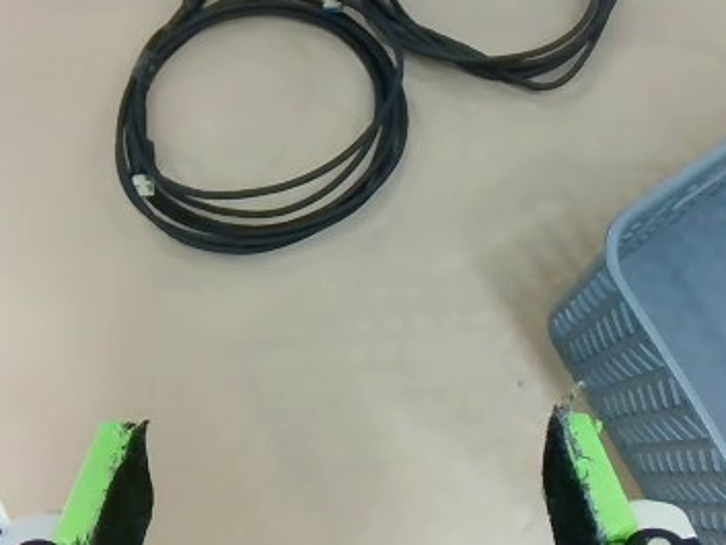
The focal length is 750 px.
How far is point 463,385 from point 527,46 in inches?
8.44

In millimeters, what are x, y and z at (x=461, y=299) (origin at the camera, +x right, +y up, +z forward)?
(54, -15, 402)

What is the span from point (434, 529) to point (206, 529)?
11.8 centimetres

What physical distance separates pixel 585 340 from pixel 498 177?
11.6 cm

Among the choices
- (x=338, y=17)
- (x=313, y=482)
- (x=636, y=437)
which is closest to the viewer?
(x=636, y=437)

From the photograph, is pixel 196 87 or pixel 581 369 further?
pixel 196 87

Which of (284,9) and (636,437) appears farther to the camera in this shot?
(284,9)

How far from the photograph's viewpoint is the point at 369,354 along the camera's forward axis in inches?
15.44

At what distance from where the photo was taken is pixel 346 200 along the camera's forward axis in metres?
0.404

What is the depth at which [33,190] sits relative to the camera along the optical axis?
1.337ft

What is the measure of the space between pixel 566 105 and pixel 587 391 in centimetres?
17.3

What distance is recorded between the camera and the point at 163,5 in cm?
44.1

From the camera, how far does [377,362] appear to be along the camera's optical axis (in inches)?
15.42

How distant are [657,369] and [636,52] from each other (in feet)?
0.822

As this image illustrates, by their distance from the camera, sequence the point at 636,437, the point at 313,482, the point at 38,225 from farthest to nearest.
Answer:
the point at 38,225 → the point at 313,482 → the point at 636,437

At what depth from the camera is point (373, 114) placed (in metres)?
0.427

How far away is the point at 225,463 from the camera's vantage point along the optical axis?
1.231ft

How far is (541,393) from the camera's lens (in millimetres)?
390

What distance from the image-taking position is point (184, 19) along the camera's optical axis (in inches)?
16.84

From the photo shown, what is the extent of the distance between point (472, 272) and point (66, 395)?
9.15 inches

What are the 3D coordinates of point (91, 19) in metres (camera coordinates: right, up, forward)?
(-0.175, 0.161, 0.437)

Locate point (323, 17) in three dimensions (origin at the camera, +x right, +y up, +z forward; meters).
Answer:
(-0.024, 0.154, 0.432)

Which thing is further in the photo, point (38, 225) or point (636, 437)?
point (38, 225)
